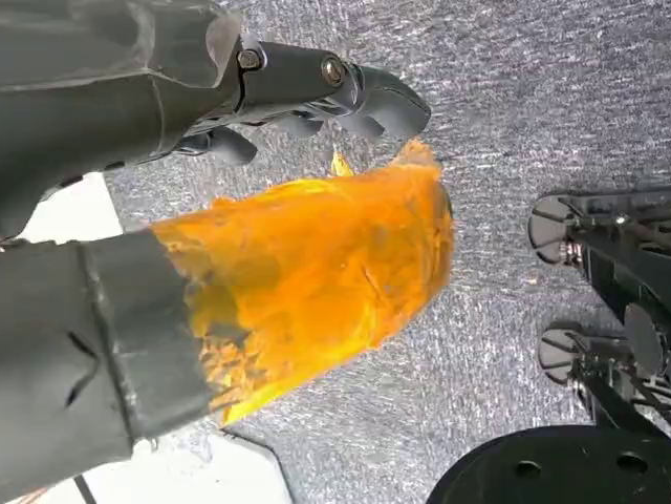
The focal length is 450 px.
* **additional distance the spot at pixel [429, 328] beyond the spot at pixel [548, 369] (millimeters):** 108
* **additional distance the spot at pixel [142, 190] beyond the spot at pixel [550, 227] (millimeters):** 459
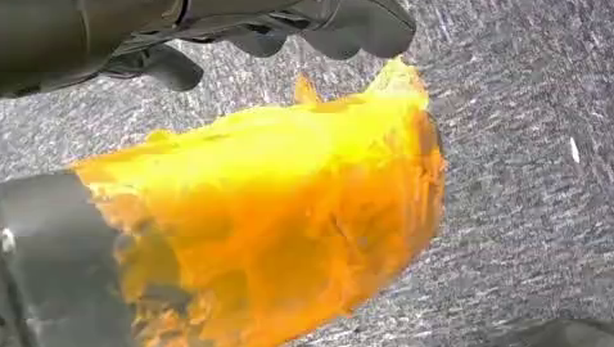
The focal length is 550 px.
* **additional distance the spot at pixel [36, 143] beyond the spot at pixel [487, 41] (millimeters):** 420
* **additional distance the spot at pixel [153, 100] beyond the spot at pixel [586, 302] (millimeters):** 358
